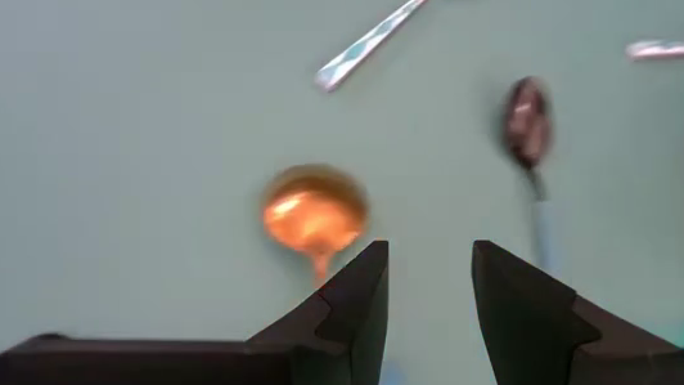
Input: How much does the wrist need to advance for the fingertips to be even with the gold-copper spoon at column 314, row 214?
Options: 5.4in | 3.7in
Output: 3.7in
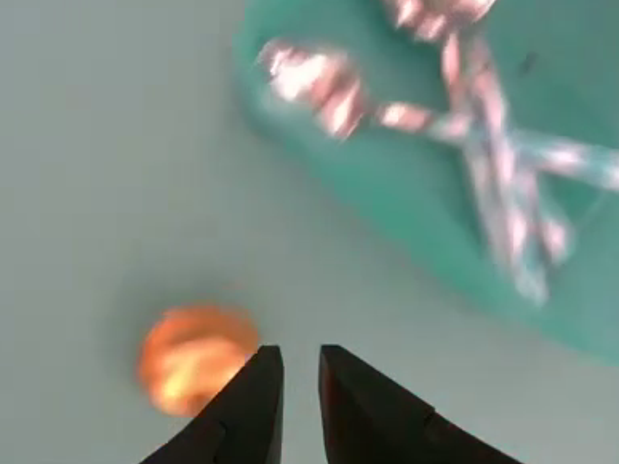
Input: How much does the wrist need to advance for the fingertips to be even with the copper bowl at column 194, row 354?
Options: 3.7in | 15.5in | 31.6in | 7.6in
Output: 3.7in
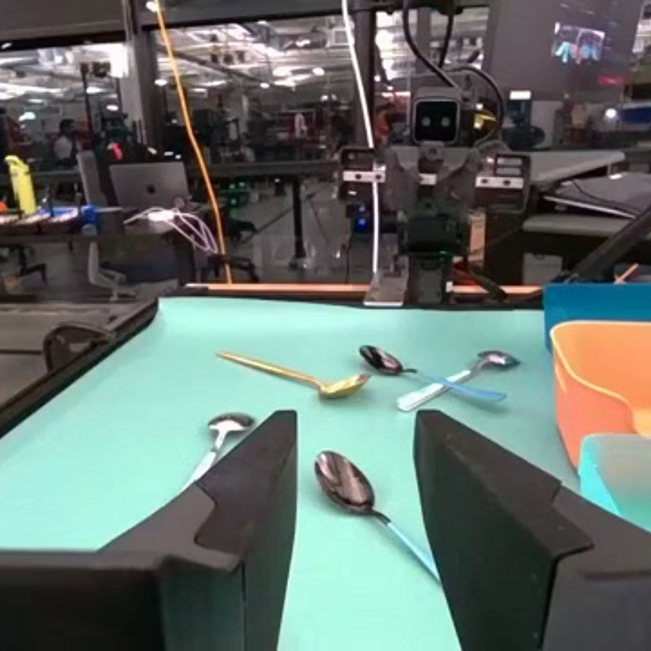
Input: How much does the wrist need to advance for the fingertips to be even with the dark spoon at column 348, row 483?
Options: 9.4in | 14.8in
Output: 9.4in
